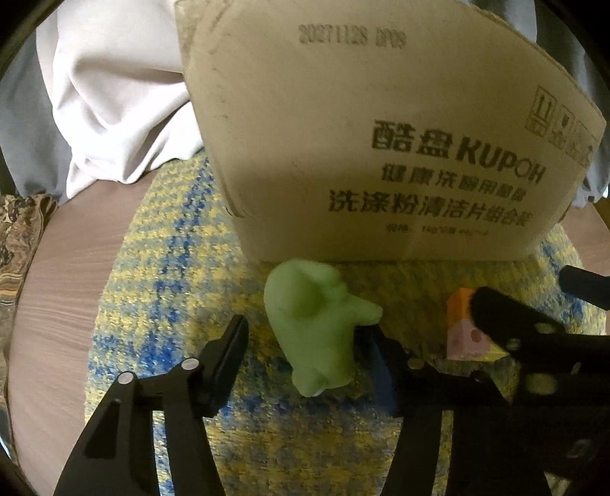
[INFO] the cardboard box @ (x=361, y=133) observed depth (cm): 7
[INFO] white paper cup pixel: Not found
